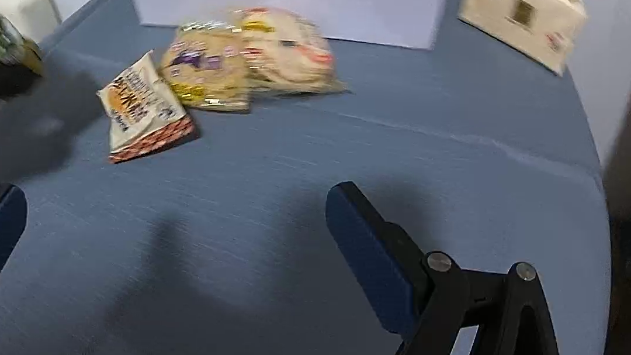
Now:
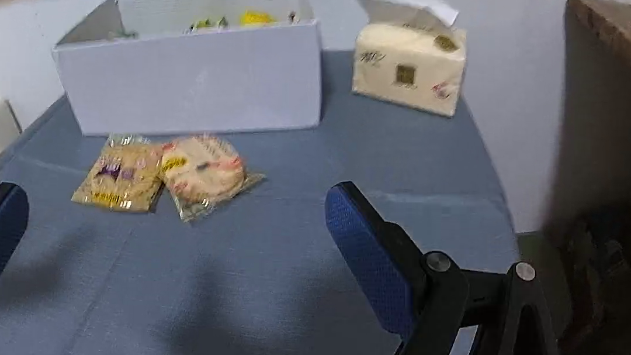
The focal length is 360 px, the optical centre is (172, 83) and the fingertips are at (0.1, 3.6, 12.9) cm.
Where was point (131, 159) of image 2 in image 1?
[217, 44]
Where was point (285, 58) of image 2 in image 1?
out of view
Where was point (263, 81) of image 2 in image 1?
out of view
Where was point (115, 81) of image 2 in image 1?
out of view
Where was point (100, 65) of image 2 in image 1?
out of view
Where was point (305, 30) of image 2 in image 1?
out of view
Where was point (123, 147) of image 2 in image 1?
[204, 31]
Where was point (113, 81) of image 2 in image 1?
out of view
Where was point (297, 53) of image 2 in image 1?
out of view
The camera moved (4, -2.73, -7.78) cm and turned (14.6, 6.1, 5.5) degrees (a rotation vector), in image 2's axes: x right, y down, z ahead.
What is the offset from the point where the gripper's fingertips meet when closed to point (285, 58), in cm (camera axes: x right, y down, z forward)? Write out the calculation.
Same point in image 1: out of view, so can't triangulate
Estimated depth: about 33.1 cm
Right of the camera: about 10.7 cm
Down from the camera: about -2.3 cm
From the fingertips = (right, down, depth) - fingertips = (10.7, -2.3, 33.1) - (0.1, 3.6, 12.9) = (10.6, -5.9, 20.2) cm
Between the fingers? no
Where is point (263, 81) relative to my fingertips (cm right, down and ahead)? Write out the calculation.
Same point in image 1: out of view, so can't triangulate
Estimated depth: about 34.9 cm
Right of the camera: about 9.0 cm
Down from the camera: about -0.2 cm
From the fingertips = (right, down, depth) - fingertips = (9.0, -0.2, 34.9) - (0.1, 3.6, 12.9) = (8.9, -3.8, 22.0) cm
Between the fingers? no
